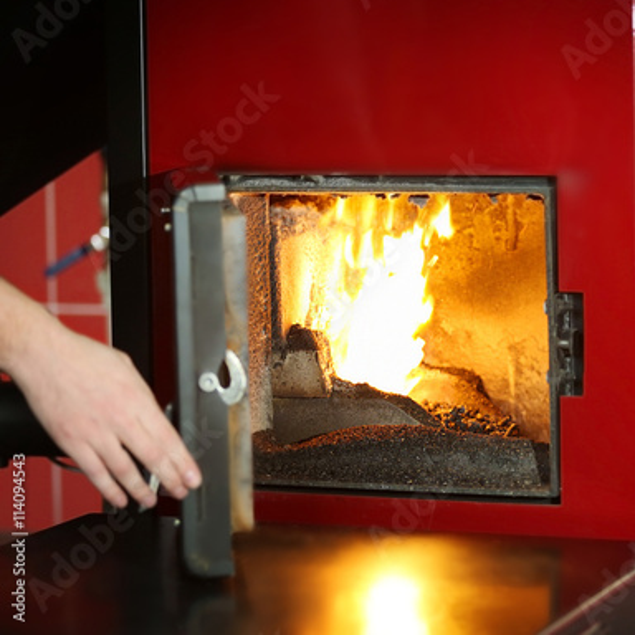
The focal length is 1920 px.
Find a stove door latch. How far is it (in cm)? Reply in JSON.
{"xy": [568, 344], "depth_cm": 164.3}
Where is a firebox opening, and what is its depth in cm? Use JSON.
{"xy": [402, 336], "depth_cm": 186.2}
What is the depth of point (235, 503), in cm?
151.2
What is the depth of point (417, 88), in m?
1.651
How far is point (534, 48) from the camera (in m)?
1.624
